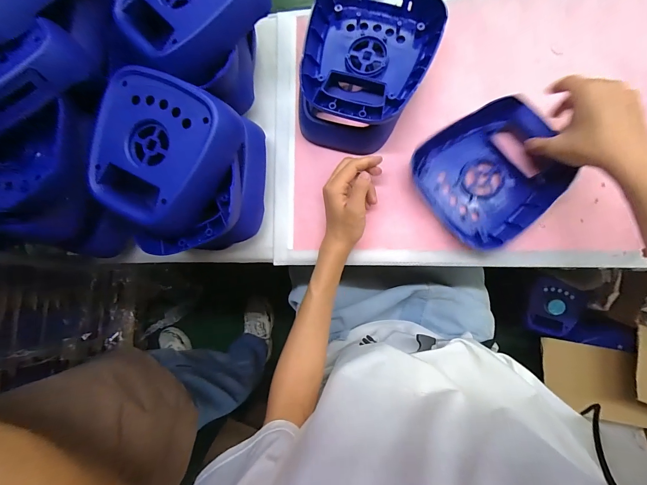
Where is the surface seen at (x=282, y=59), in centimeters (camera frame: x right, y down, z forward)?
(-6.6, -29.6, 48.1)

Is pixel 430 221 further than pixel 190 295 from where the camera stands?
No

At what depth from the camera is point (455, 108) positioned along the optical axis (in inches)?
17.41

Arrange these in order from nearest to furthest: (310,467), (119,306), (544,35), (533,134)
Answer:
1. (310,467)
2. (533,134)
3. (544,35)
4. (119,306)

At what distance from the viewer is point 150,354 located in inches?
21.61

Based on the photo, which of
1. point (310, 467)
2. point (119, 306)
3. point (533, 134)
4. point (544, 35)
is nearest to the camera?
point (310, 467)

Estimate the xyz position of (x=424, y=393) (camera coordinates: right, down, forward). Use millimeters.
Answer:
(131, 196, 386)

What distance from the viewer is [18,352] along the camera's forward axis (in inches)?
34.34

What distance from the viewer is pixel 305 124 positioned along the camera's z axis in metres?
0.439

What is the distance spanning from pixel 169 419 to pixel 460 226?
52.9cm

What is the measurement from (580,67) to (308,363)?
0.559 m

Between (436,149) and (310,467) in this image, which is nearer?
(310,467)

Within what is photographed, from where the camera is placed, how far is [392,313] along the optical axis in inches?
23.31

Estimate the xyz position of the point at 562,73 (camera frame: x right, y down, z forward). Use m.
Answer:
(0.339, -0.240, 0.421)

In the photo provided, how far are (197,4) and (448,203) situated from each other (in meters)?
0.405

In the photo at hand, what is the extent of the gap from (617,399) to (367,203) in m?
0.877

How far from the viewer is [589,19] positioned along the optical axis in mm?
418

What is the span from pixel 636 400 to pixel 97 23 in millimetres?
1302

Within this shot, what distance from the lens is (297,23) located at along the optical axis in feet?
1.571

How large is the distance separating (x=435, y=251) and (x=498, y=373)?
186 millimetres

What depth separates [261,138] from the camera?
427 millimetres

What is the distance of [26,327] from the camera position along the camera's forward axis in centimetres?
89.3

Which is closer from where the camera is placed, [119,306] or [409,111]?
[409,111]
